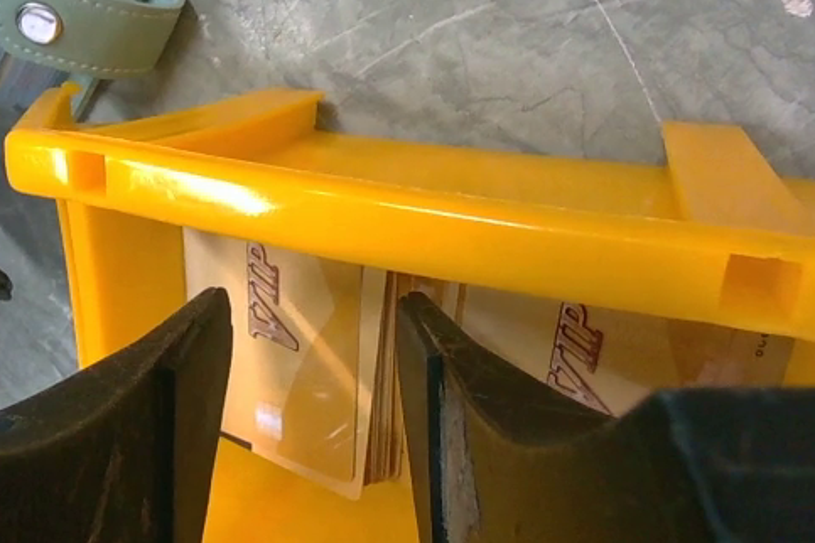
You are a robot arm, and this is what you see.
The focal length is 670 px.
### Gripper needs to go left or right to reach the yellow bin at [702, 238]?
right

